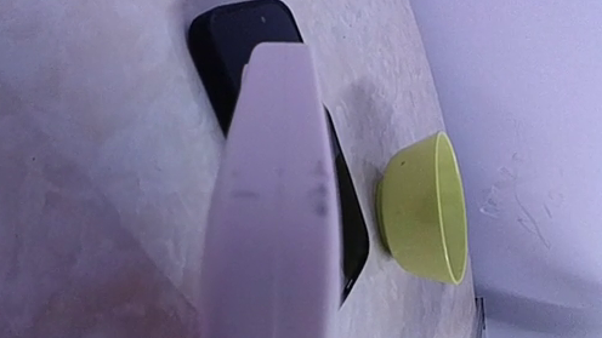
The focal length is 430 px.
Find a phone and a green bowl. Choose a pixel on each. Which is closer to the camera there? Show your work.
Phone: at (225, 34), depth ≈ 15.6 cm
Green bowl: at (421, 207), depth ≈ 25.8 cm
Depths: 15.6 < 25.8
Closer: phone
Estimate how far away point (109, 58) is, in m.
0.12
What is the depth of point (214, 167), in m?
0.16
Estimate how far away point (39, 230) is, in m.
0.10
